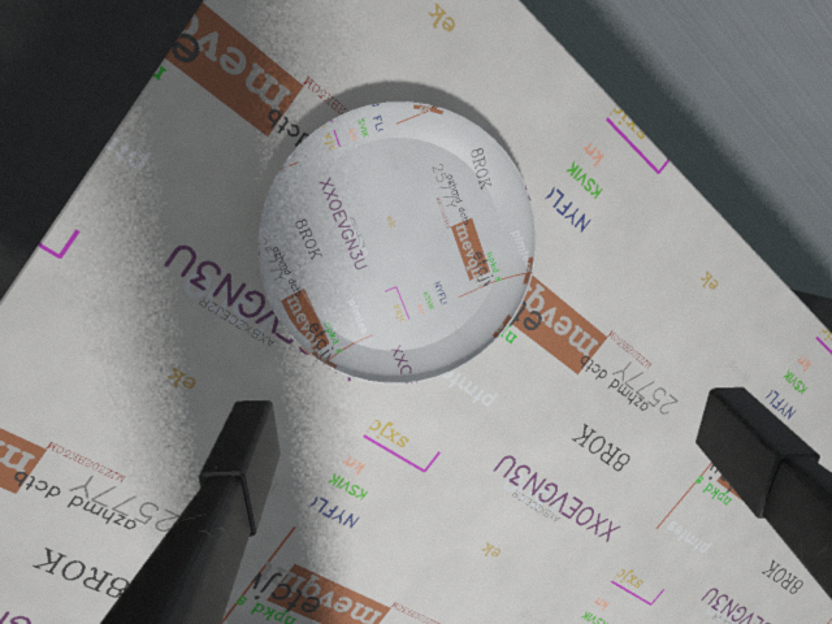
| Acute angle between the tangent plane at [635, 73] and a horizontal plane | 90 degrees |
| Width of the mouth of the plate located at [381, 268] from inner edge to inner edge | 20 cm |
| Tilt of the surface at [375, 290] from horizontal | 0 degrees |
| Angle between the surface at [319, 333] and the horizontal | 30 degrees |
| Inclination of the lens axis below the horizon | 70 degrees |
